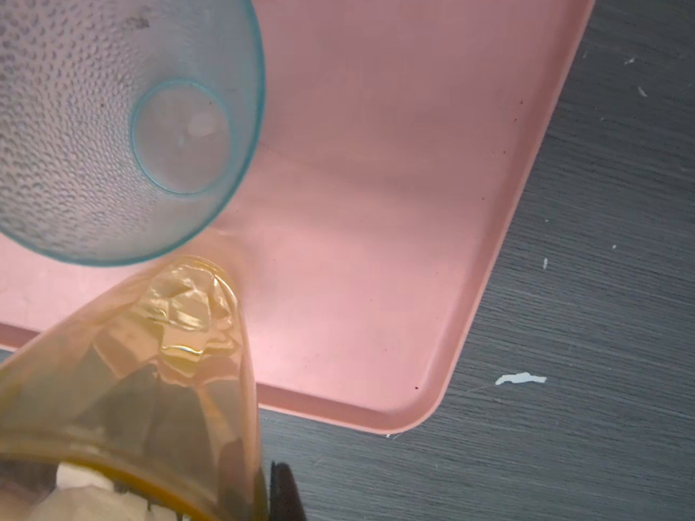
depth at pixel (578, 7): 0.212 metres
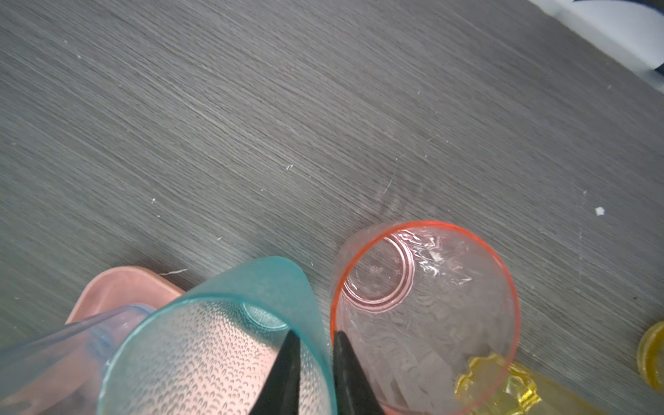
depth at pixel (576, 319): 0.195 metres
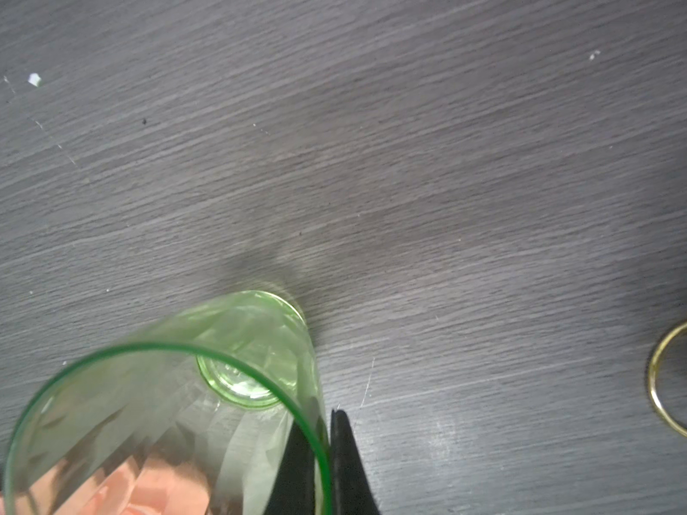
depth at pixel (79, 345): 0.175 metres
